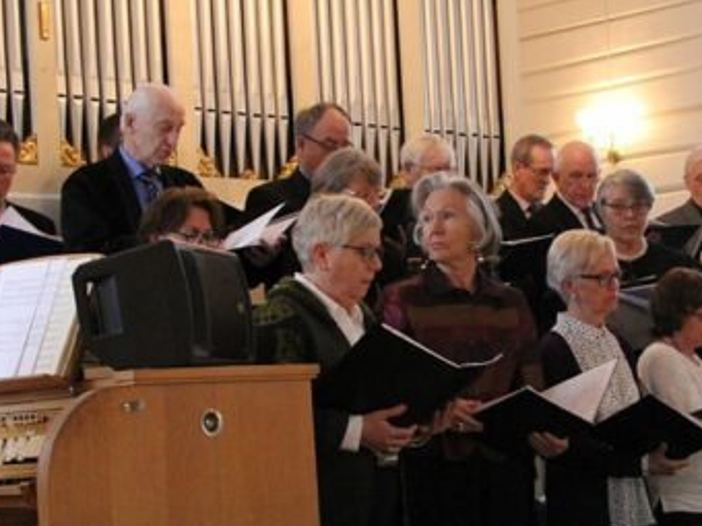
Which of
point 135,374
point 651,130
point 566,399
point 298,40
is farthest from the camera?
point 651,130

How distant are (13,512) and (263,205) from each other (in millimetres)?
2103

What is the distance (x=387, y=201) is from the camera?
523 centimetres

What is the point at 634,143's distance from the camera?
10008 mm

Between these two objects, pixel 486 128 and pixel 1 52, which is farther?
pixel 486 128

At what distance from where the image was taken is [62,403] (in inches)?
130

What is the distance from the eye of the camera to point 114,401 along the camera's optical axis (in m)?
3.05

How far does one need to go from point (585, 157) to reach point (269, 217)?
6.51ft

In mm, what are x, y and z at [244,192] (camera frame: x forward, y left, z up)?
(6645, 420, 276)

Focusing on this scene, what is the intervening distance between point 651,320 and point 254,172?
2.52m

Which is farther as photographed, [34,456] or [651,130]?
[651,130]

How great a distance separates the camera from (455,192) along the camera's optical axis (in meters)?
4.10

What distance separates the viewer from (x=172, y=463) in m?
3.07

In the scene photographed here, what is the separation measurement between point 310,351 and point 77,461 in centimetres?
74

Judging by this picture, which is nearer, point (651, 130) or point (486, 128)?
point (486, 128)

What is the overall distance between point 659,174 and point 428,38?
270 cm

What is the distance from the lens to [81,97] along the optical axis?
6246mm

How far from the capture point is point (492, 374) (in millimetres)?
3956

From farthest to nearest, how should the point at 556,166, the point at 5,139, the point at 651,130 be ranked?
the point at 651,130 → the point at 556,166 → the point at 5,139

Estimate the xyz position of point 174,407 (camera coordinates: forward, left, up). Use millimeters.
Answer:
(3088, 326, -268)

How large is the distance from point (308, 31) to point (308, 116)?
6.47 ft

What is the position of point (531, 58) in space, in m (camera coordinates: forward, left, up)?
(10.66, -1.16, 1.30)

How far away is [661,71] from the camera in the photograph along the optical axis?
992 cm
